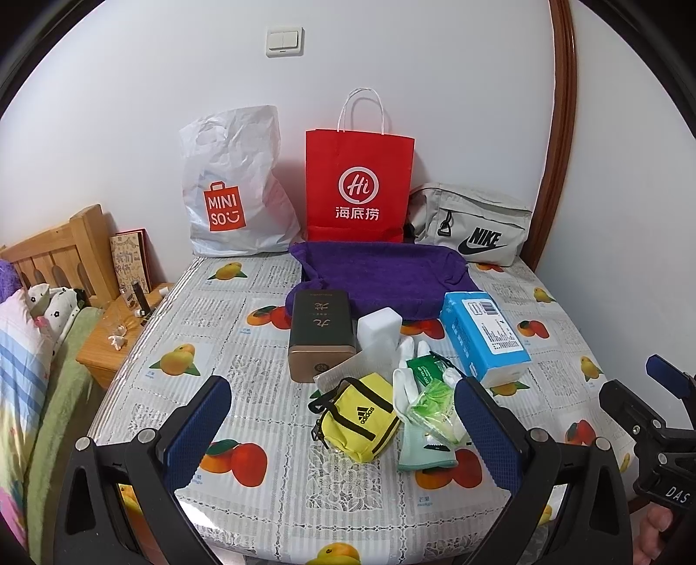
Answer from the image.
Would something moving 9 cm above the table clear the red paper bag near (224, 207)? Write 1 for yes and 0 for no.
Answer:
0
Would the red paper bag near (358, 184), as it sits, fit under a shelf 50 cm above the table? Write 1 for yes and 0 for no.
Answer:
1
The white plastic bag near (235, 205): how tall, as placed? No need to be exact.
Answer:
Roughly 31 cm.
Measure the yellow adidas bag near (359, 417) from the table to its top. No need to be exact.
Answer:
Roughly 3 cm.
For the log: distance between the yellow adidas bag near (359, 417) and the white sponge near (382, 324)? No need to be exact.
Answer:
Roughly 11 cm.
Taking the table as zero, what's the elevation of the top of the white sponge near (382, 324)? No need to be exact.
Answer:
Roughly 8 cm.
